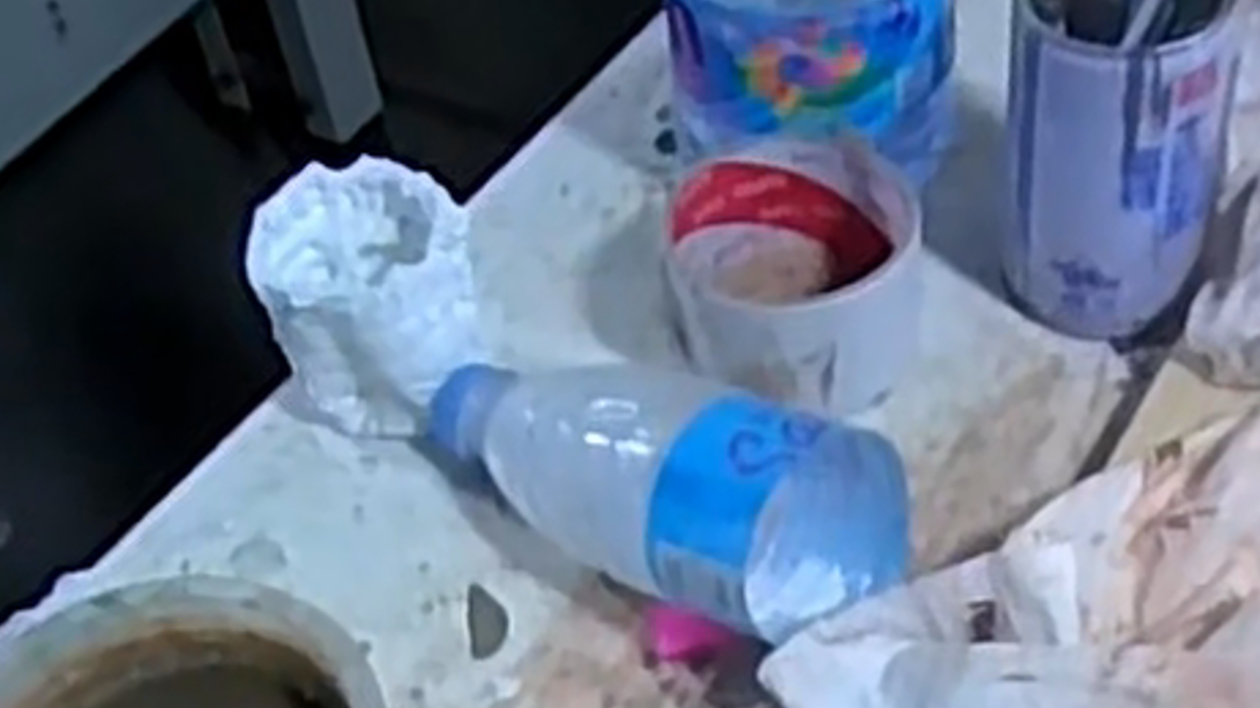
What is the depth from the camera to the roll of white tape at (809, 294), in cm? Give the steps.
Edge pixels: (800, 138), (800, 407)
Actual size parallel to the image plane ≈ 8.8 cm
Size in pixels = 407 − 138 = 269 px
Focal length ≈ 1910 px
Distance = focal length × actual size ÷ size in pixels = 1910 × 8.8 ÷ 269 = 62.5 cm
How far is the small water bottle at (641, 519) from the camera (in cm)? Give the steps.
Edge pixels: (427, 418), (909, 562)
Actual size parallel to the image plane ≈ 14.5 cm
Size in pixels = √((909 − 427)² + (562 − 418)²) = 503 px
Distance = focal length × actual size ÷ size in pixels = 1910 × 14.5 ÷ 503 = 55.1 cm
